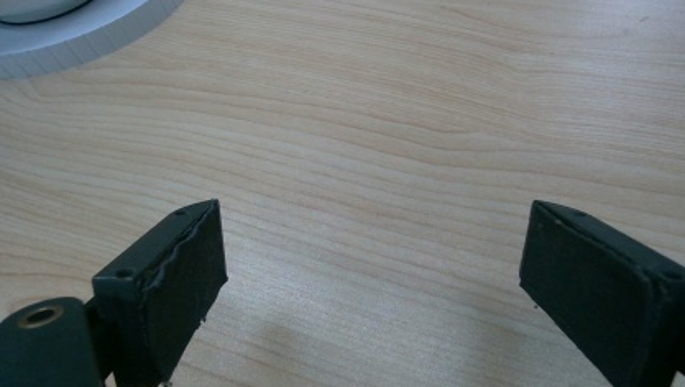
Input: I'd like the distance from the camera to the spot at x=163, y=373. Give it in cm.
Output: 6.3 centimeters
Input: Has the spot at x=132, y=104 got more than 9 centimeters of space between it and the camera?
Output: yes
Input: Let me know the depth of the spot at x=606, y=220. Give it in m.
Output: 0.127 meters
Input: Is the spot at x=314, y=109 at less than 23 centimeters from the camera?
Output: yes
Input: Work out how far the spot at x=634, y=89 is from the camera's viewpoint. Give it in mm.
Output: 160 millimeters
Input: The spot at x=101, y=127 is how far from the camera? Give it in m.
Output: 0.176 meters
